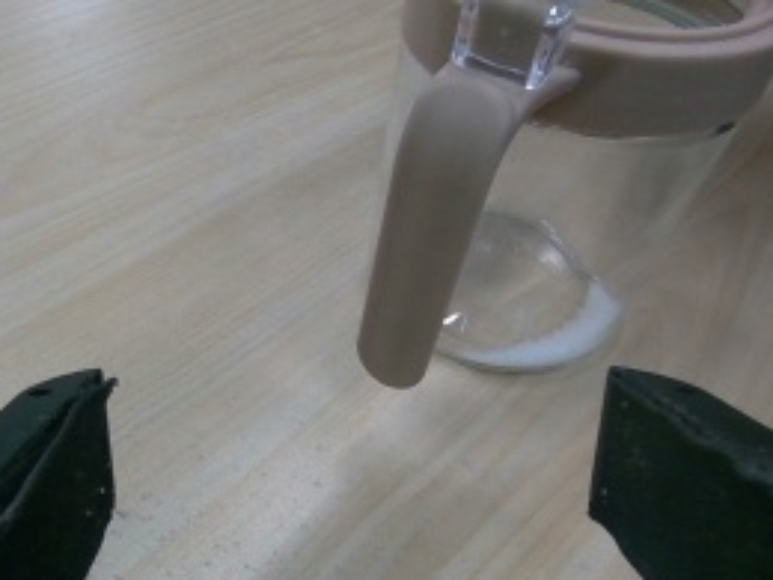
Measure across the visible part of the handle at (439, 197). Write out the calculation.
Real size ~ 6.2 cm
Edge pixels: (360, 350), (501, 79)
Apparent size = sqrt((501 - 360)**2 + (350 - 79)**2) = 305 px
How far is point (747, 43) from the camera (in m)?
0.115
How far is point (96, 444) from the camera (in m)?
0.089
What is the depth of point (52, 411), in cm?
7.9
